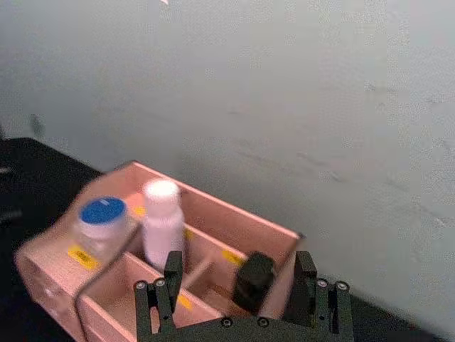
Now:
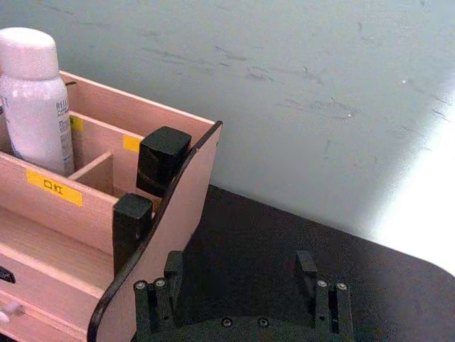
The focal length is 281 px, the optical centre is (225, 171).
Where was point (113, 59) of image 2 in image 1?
[214, 159]
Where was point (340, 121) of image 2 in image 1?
[431, 224]
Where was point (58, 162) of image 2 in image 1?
hidden
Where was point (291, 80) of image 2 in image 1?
[373, 184]
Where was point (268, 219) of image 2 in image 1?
[354, 312]
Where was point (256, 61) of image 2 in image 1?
[338, 167]
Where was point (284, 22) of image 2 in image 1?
[364, 137]
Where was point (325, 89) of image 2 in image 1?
[411, 194]
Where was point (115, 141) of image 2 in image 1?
[216, 251]
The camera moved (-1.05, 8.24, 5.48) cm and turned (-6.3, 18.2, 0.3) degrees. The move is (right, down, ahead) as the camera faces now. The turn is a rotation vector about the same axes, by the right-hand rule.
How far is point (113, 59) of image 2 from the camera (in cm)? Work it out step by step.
In image 1: (214, 159)
Lens distortion: small
Corrected for the turn = (214, 159) rotated by (6.3, -18.2, -0.3) degrees = (119, 126)
Disparity in y = 126 - 59 = 67 px
Pixels from centre = 126 - 171 = -45 px
Depth = (focal length × move down - pixels from centre × move ahead) / disparity = (281 × 8.24 - (-45) × 5.48) / 67 = (2315.44 - (-246.6)) / 67 = 2562.04 / 67 = 38.2 cm
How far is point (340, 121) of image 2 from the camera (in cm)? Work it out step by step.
In image 1: (431, 224)
Lens distortion: small
Corrected for the turn = (431, 224) rotated by (6.3, -18.2, -0.3) degrees = (315, 186)
Disparity in y = 186 - 121 = 65 px
Pixels from centre = 186 - 171 = 15 px
Depth = (focal length × move down - pixels from centre × move ahead) / disparity = (281 × 8.24 - 15 × 5.48) / 65 = (2315.44 - 82.2) / 65 = 2233.24 / 65 = 34.4 cm
